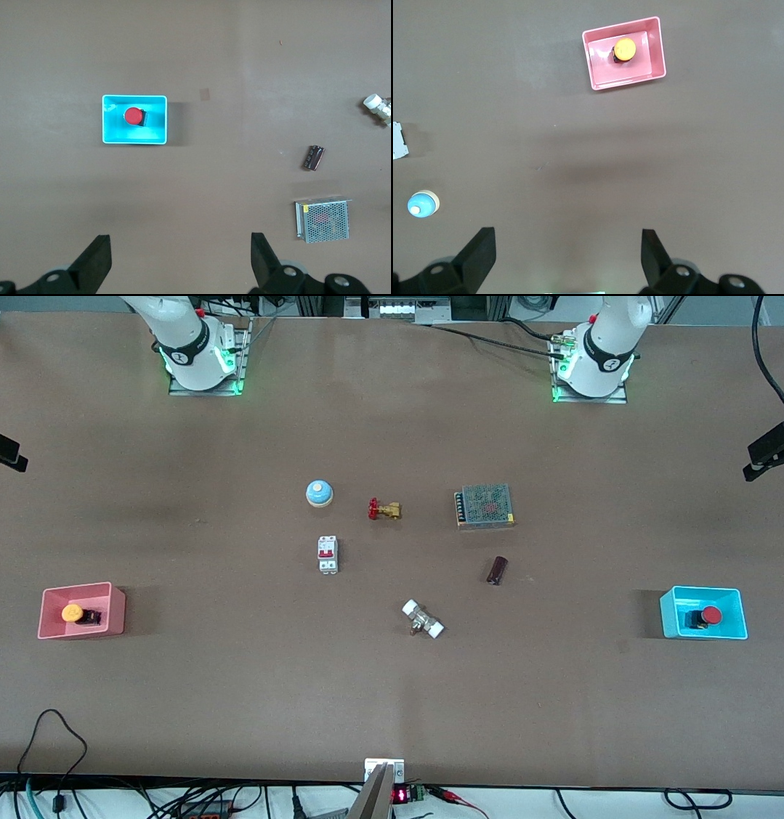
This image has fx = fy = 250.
Can you tell how far the button at [624, 48] is from the camera?

The depth is 17.7 in.

Estimate the distance between the camera and the surface at [497, 154].

Roughly 22.7 in from the viewpoint.

quick q: the surface at [729, 76] farther from cam than the surface at [585, 258]? Reply YES or NO.

NO

Distance of the surface at [752, 190] from the lens?

It's 23.7 in away.

